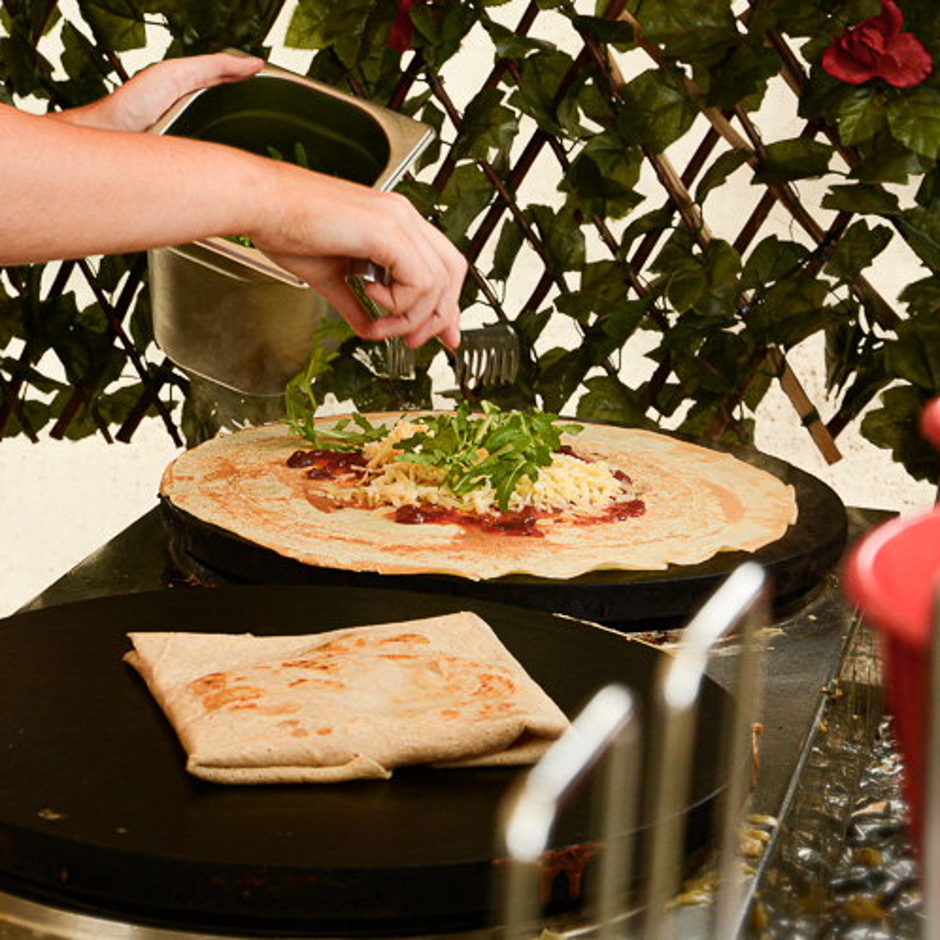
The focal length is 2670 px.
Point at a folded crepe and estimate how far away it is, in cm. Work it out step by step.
Pixel: (348, 699)
Edges: (151, 691), (567, 718)
Apparent size = √((567 - 151)² + (718 - 691)²) = 417 px
Real size ≈ 18.6 cm
Depth = focal length × real size / apparent size = 2670 × 18.6 / 417 = 119.1 cm
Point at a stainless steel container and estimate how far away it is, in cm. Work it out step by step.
Pixel: (236, 278)
Edges: (202, 376), (323, 85)
Apparent size = √((323 - 202)² + (376 - 85)²) = 315 px
Real size ≈ 18.7 cm
Depth = focal length × real size / apparent size = 2670 × 18.7 / 315 = 158.5 cm
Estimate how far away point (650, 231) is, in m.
2.037
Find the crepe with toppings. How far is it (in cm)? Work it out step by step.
Pixel: (480, 538)
Edges: (163, 493), (791, 516)
Apparent size = √((791 - 163)² + (516 - 493)²) = 628 px
Real size ≈ 36.5 cm
Depth = focal length × real size / apparent size = 2670 × 36.5 / 628 = 155.2 cm
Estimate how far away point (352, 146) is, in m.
1.583
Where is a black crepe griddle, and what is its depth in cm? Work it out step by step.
Pixel: (565, 593)
Edges: (180, 565), (842, 553)
Apparent size = √((842 - 180)² + (565 - 553)²) = 662 px
Real size ≈ 36.1 cm
Depth = focal length × real size / apparent size = 2670 × 36.1 / 662 = 145.6 cm
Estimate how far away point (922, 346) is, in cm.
193.0
